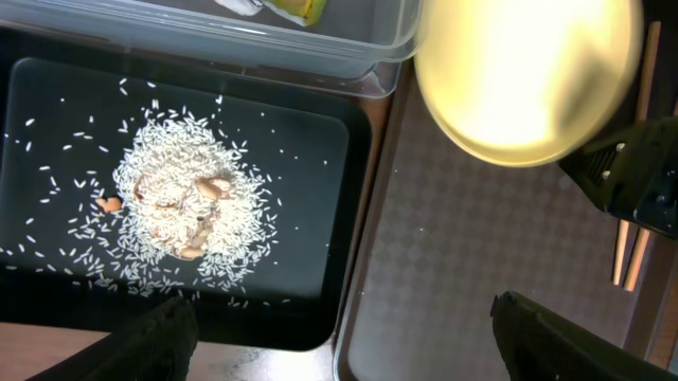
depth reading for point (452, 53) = 11 inches
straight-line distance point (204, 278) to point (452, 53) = 11 inches
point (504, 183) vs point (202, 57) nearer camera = Point (202, 57)
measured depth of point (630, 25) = 11 inches
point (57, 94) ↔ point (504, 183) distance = 14 inches
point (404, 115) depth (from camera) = 11 inches
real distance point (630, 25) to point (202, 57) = 13 inches
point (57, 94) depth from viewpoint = 10 inches
